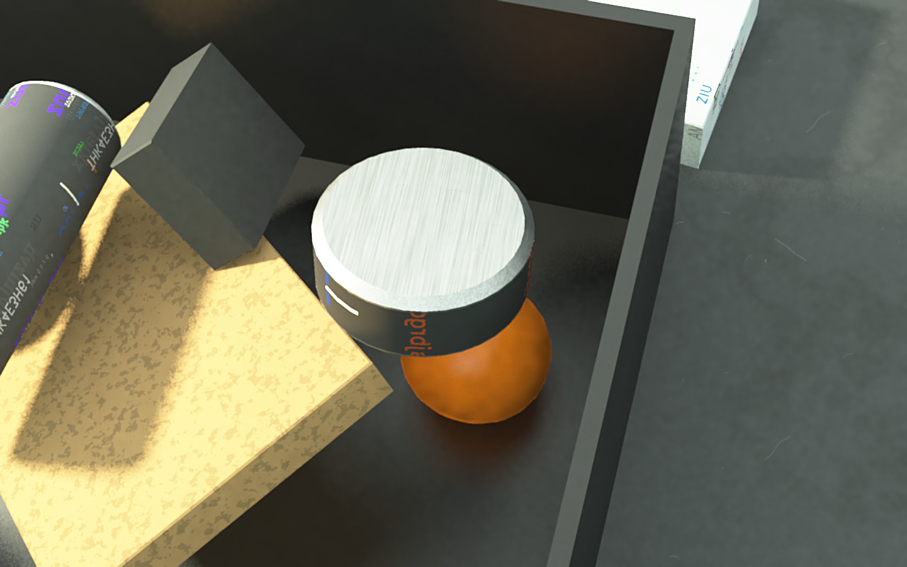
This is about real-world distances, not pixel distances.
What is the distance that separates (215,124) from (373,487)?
18.8 centimetres

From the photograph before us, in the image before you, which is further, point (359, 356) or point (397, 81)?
point (397, 81)

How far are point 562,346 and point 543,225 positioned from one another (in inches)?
2.58

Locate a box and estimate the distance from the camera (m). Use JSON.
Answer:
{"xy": [210, 157], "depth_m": 0.609}

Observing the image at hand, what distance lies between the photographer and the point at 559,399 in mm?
707

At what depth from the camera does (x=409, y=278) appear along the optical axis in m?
0.553

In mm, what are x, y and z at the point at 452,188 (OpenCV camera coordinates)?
(0, -37, 583)

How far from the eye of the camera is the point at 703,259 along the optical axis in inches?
28.93

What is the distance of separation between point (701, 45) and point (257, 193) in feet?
0.807

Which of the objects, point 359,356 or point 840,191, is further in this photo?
point 840,191

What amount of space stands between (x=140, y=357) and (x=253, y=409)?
67 mm

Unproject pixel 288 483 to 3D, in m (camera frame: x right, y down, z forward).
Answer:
(-0.077, 0.093, 0.700)

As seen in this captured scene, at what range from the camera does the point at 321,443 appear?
0.569 meters

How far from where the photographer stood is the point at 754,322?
719mm

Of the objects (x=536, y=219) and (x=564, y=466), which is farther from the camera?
(x=536, y=219)

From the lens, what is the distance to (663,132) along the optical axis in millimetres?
572

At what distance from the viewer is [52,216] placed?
596 mm

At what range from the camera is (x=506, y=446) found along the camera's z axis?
69.9cm
